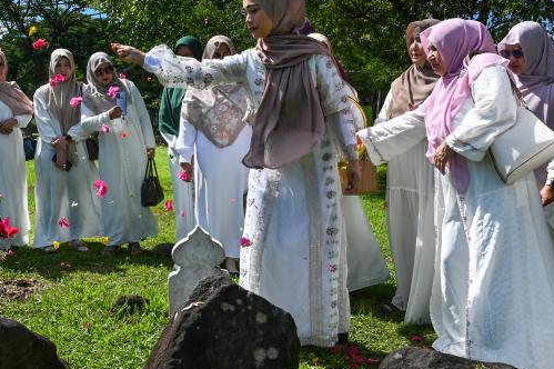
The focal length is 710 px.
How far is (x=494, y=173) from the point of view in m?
4.12

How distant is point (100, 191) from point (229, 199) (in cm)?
158

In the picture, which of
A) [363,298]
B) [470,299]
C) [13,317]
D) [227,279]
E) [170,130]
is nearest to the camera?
[227,279]

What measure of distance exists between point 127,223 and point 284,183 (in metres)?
3.72

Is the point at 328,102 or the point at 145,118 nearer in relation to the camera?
the point at 328,102

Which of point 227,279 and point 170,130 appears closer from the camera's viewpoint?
point 227,279

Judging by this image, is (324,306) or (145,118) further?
(145,118)

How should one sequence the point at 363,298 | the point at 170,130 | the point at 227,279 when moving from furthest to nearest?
1. the point at 170,130
2. the point at 363,298
3. the point at 227,279

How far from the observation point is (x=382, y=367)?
11.5 feet

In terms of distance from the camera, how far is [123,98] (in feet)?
25.7

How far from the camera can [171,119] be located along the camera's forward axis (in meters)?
7.82

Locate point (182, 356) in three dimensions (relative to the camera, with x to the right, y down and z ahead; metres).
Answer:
(-0.36, 0.65, 2.65)

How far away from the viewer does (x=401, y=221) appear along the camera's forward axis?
19.4 feet

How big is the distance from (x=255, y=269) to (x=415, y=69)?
211 centimetres

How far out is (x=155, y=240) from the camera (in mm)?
8484

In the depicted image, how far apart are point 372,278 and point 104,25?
2650cm

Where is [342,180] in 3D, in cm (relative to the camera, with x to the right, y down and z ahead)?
(43, -2, 481)

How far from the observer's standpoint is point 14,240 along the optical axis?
7.81 meters

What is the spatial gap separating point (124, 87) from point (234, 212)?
2113 millimetres

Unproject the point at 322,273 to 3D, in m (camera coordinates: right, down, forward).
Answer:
(0.29, 0.58, 4.63)

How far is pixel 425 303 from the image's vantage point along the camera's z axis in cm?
527

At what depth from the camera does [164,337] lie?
2.85 meters

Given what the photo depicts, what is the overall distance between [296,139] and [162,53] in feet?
3.27
